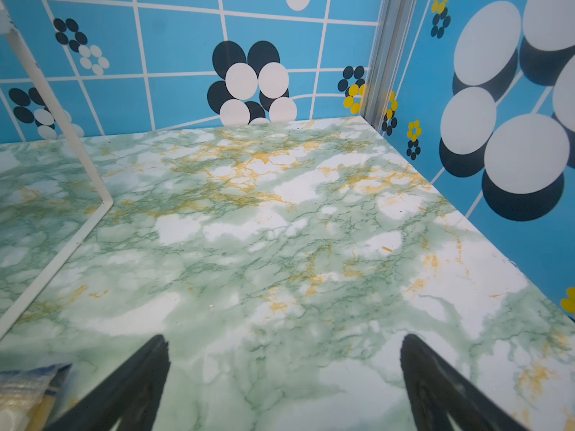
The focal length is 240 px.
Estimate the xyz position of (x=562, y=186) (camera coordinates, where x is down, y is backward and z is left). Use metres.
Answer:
(-0.027, -0.237, -0.262)

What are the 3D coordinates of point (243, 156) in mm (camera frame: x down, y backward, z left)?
(-80, -348, 64)

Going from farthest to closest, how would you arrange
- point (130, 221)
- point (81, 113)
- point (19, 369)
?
point (81, 113) → point (130, 221) → point (19, 369)

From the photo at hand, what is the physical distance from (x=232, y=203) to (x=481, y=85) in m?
0.328

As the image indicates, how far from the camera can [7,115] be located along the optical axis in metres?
0.370

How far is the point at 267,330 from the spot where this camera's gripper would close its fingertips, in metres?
0.092

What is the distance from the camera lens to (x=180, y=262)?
0.219 metres

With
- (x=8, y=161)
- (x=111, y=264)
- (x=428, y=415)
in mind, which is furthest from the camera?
(x=8, y=161)

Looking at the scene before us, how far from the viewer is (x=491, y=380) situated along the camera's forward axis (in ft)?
0.540

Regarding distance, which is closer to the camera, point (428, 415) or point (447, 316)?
point (428, 415)

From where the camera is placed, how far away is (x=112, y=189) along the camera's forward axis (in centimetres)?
28.8

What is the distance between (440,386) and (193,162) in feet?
1.105

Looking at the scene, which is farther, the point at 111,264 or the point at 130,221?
the point at 130,221

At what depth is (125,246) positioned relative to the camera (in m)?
0.229

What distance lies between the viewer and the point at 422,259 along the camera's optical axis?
0.231m

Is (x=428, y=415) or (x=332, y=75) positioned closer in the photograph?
(x=428, y=415)

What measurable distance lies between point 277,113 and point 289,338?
1.289 feet

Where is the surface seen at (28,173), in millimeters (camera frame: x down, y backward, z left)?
(-51, -305, 335)

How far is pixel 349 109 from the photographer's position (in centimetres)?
49.2

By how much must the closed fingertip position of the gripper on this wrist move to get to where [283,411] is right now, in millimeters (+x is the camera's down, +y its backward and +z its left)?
(62, -53, 0)

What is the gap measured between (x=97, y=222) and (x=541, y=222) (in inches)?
18.06

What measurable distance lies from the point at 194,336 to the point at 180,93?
1.243ft

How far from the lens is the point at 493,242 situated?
11.86 inches

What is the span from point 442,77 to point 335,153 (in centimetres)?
17.9

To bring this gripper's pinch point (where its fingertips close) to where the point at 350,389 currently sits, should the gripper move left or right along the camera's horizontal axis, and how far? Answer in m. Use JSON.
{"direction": "right", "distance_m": 0.043}

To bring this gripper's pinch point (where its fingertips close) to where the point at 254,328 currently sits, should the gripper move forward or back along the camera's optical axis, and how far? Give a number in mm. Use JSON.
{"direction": "forward", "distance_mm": 87}

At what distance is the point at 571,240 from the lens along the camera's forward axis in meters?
0.237
